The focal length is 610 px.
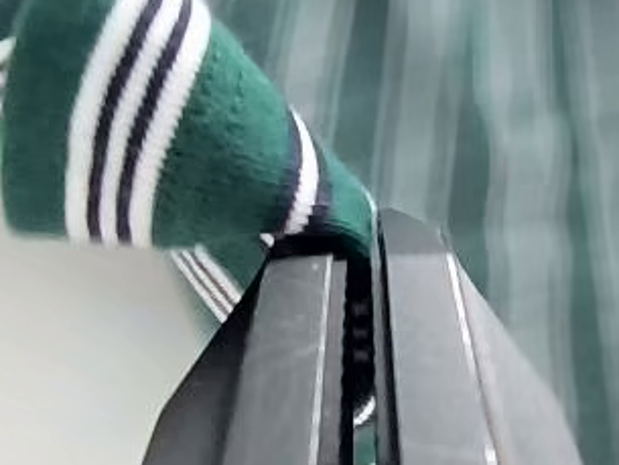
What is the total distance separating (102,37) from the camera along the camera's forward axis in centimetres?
6.2

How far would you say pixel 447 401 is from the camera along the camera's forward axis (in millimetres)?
60

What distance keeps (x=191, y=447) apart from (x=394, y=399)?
0.064 ft

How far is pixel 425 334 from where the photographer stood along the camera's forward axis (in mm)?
65

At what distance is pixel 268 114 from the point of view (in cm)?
7.2

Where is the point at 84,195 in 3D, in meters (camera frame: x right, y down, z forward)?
(-0.024, -0.004, 0.070)

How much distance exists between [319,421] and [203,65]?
38mm

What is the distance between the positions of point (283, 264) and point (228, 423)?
1.9cm

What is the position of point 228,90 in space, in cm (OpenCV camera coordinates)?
(-0.9, -1.6, 6.8)

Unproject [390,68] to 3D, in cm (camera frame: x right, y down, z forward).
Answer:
(2.7, -5.4, 19.9)

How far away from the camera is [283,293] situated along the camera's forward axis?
70 mm

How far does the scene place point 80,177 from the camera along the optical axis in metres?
0.069

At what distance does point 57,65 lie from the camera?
0.062 metres

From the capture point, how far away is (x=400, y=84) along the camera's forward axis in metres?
0.199

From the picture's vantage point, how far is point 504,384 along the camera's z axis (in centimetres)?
6.1

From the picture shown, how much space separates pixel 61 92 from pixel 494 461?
55mm
